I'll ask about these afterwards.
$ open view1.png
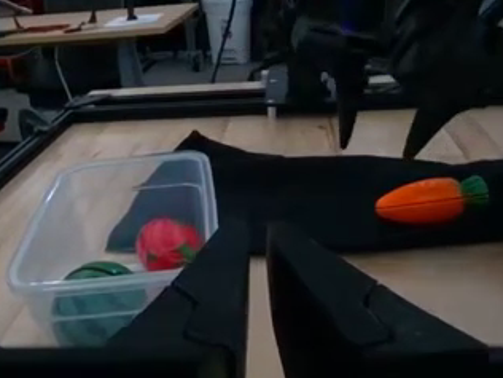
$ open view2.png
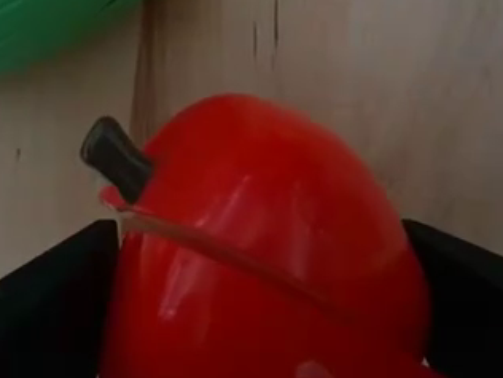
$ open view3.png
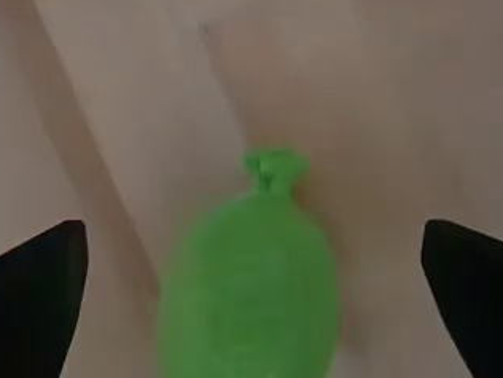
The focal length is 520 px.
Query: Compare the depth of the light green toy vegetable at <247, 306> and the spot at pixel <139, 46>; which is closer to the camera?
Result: light green toy vegetable at <247, 306>
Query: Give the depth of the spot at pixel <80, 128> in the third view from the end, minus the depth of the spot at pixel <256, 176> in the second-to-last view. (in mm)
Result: 700
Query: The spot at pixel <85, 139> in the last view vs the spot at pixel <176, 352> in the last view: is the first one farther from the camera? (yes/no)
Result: Yes
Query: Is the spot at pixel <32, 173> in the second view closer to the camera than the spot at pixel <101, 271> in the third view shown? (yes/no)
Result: Yes
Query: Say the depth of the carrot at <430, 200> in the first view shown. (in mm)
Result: 455
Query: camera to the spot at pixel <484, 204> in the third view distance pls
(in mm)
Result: 165
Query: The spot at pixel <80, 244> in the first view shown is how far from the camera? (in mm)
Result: 438
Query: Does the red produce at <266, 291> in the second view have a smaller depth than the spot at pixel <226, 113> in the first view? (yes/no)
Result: Yes
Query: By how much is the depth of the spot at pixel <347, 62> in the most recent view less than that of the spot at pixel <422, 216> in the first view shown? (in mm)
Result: 291
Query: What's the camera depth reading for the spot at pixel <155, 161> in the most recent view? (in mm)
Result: 171
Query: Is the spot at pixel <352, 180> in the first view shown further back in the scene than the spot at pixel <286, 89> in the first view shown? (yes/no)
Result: No
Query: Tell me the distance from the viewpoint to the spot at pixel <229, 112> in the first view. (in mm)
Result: 785
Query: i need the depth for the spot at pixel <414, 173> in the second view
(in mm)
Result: 113
